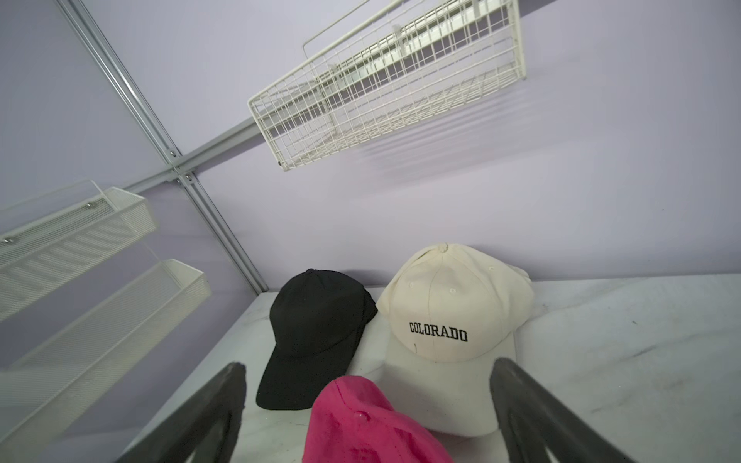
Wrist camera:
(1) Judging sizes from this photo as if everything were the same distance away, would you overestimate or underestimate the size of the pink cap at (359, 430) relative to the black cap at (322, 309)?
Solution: overestimate
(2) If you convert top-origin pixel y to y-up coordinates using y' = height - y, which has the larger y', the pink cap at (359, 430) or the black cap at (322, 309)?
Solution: the black cap
